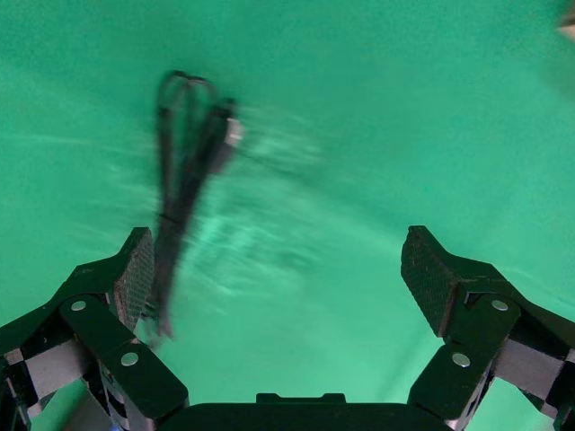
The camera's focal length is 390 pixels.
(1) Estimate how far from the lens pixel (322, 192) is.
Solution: 23.3 cm
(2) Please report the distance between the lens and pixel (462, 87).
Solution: 23.9 cm
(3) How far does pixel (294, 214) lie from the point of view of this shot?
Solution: 23.1 cm
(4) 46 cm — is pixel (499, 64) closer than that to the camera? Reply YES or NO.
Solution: YES
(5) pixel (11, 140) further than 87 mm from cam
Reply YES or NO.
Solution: YES
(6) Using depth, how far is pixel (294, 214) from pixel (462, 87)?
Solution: 12.4 cm
